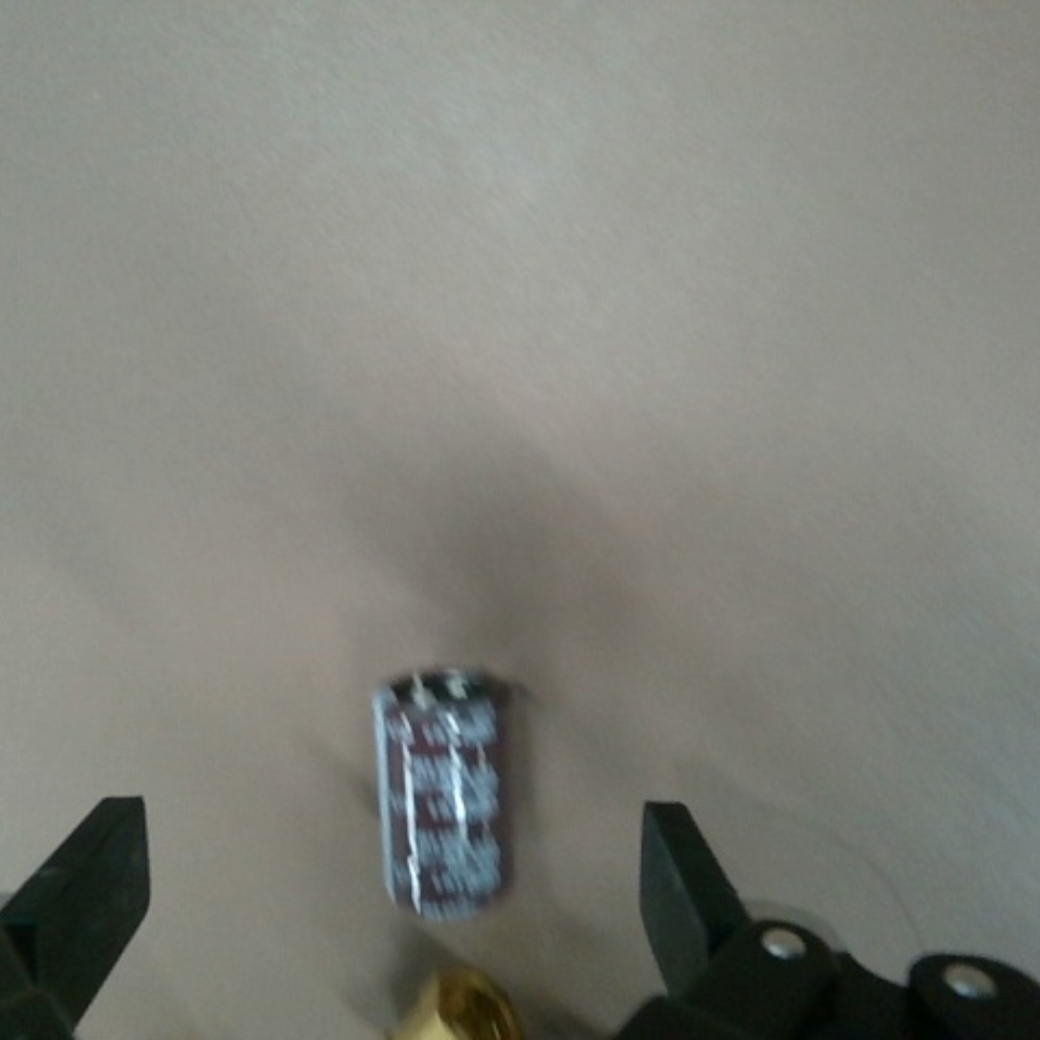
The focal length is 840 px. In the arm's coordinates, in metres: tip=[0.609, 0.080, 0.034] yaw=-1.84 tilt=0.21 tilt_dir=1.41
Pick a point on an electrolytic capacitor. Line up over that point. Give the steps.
Electrolytic capacitor: pixel (436, 716)
Spot straight below the gripper: (411, 816)
Offset right in the picture ≈ 0.006 m
Offset up in the picture ≈ 0.021 m
Picture right, in the arm's axes = (cos(yaw), sin(yaw)) = (cos(-1.84), sin(-1.84)) = (-0.266, -0.964)
Picture up, in the arm's axes = (-sin(yaw), cos(yaw)) = (0.964, -0.266)
Move = offset right × picture right + offset up × picture up = 0.006 × (-0.266, -0.964) + 0.021 × (0.964, -0.266) = (0.019, -0.011) m
Target = tip + move = (0.609, 0.080) + (0.019, -0.011) = (0.628, 0.069) m
Distance to move = √(0.019² + (-0.011)²) = 0.022 m
Already lined up (within 0.02 m)? 0.022 ≥ 0.02, so no
